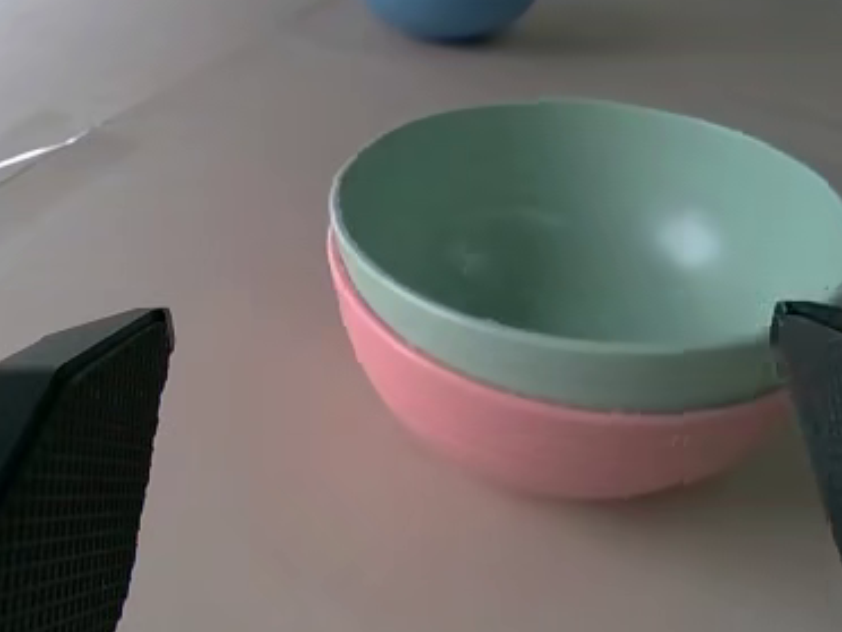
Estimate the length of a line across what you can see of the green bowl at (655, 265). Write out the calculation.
True span: about 13.2 cm
Endpoints: (331, 205), (841, 300)
Span in the image = sqrt((841 - 331)^2 + (300 - 205)^2) = 519 px
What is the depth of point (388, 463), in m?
0.24
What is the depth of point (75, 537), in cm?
7.4
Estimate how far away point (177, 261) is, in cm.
31.8
